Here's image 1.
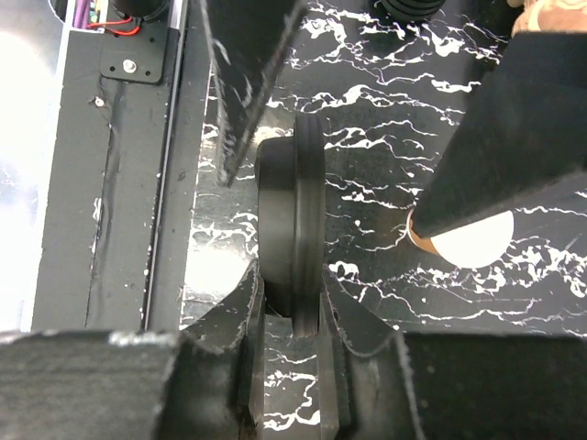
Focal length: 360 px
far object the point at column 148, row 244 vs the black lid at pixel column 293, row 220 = point at column 148, row 244
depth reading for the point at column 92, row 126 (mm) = 410
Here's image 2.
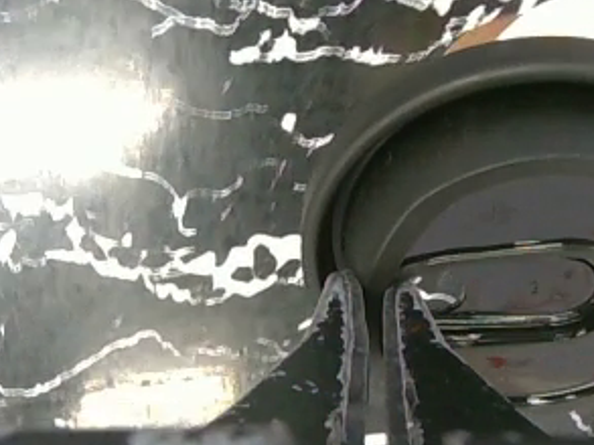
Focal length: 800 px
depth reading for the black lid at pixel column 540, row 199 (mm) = 130
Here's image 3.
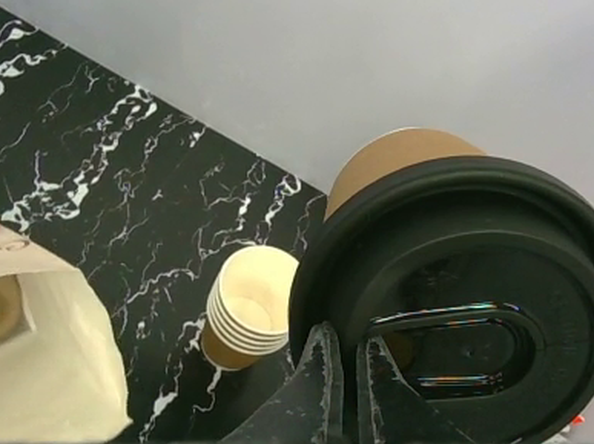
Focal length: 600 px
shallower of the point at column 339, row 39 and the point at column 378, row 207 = point at column 378, row 207
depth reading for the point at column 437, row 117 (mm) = 658
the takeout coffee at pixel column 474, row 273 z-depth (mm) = 133
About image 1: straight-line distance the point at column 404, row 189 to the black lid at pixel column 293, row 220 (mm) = 367
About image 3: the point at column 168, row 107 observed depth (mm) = 797
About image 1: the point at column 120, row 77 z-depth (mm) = 412
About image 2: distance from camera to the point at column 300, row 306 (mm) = 359
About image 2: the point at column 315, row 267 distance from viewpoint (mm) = 153
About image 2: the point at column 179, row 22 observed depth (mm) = 320
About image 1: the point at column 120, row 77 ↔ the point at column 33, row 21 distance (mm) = 120
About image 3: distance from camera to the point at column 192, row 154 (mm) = 772
